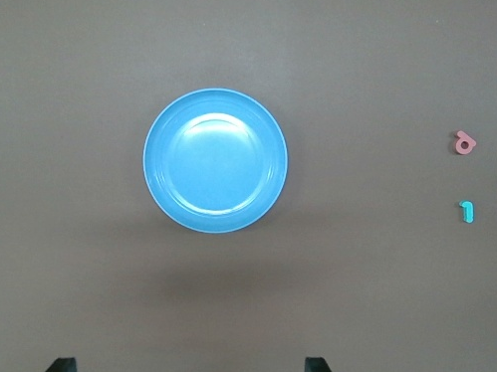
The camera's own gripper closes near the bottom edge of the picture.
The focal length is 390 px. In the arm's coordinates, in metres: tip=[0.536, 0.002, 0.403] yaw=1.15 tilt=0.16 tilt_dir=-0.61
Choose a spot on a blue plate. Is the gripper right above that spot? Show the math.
Blue plate: pixel (215, 160)
Where the gripper would land: (217, 195)
Error right in the picture ≈ 0.000 m
Error up in the picture ≈ 0.049 m
Picture right, in the arm's axes = (cos(yaw), sin(yaw)) = (cos(1.15), sin(1.15)) = (0.408, 0.913)
Picture up, in the arm's axes = (-sin(yaw), cos(yaw)) = (-0.913, 0.408)
Move = error right × picture right + error up × picture up = 0.000 × (0.408, 0.913) + 0.049 × (-0.913, 0.408) = (-0.045, 0.020) m
New position = tip + move = (0.536, 0.002) + (-0.045, 0.020) = (0.491, 0.022) m
Length of the move = √((-0.045)² + 0.020²) = 0.049 m
Lined up (within 0.02 m)? 0.049 ≥ 0.02, so no
